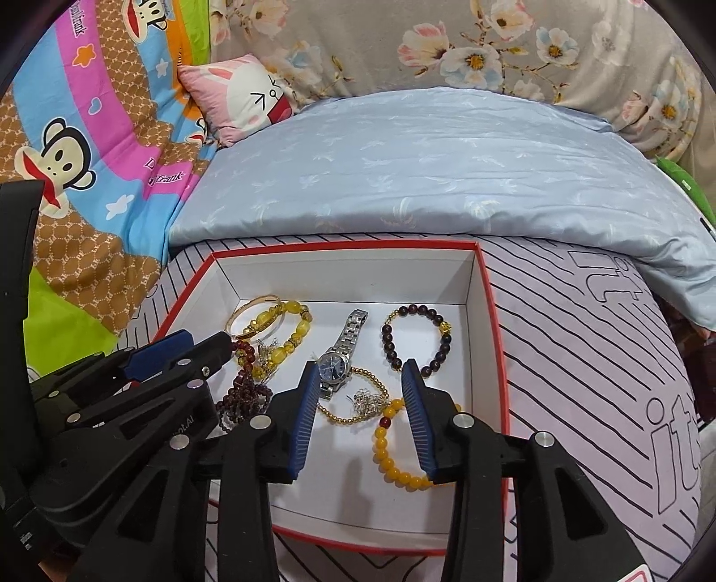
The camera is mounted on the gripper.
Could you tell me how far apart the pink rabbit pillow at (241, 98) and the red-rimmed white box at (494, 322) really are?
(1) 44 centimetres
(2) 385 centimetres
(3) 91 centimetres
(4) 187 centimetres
3
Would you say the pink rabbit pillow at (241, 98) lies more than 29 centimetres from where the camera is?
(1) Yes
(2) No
1
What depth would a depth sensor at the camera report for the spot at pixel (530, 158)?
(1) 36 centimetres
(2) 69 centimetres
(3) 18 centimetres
1
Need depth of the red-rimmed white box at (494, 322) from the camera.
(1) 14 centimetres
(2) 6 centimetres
1
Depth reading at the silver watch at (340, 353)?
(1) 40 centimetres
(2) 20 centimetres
2
